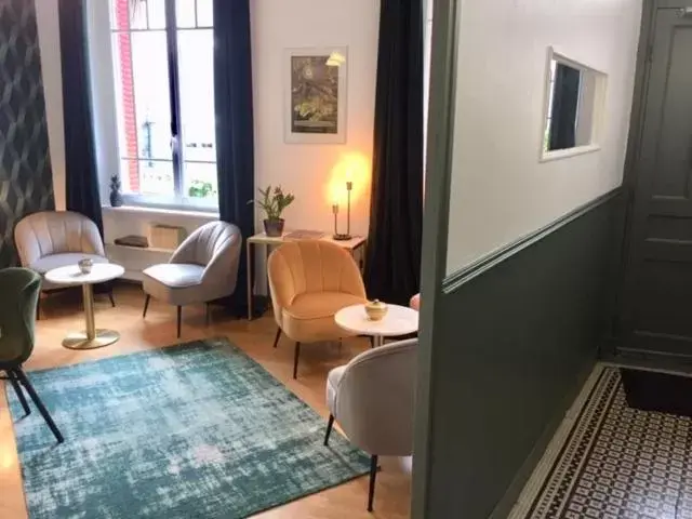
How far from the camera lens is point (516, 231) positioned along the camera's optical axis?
215cm

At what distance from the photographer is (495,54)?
180cm

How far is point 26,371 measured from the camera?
3855mm

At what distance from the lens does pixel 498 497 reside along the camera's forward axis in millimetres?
2377

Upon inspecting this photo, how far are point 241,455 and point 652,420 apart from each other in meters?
2.28

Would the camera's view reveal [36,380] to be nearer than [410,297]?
Yes

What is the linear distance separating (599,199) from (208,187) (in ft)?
11.2

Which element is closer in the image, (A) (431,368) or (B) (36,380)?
(A) (431,368)

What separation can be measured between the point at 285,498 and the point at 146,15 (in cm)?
446

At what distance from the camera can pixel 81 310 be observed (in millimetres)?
5066

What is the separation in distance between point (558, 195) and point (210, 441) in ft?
6.85

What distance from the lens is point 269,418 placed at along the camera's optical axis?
10.8ft

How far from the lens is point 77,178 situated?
532cm

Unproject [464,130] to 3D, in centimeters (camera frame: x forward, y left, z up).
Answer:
(166, -33, 36)

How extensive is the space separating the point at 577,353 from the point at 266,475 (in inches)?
75.8

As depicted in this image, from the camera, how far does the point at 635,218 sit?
399 centimetres

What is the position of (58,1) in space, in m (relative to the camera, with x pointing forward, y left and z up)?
(5.04, 2.44, 2.20)

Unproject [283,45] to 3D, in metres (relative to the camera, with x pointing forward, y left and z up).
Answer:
(4.73, 0.50, 1.71)

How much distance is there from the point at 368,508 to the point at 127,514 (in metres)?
1.01

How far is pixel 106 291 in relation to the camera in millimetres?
5500

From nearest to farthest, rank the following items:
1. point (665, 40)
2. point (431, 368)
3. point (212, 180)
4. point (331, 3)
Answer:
point (431, 368)
point (665, 40)
point (331, 3)
point (212, 180)

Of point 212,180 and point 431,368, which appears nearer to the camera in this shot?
point 431,368

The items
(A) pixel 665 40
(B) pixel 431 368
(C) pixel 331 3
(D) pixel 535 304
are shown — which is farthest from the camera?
(C) pixel 331 3
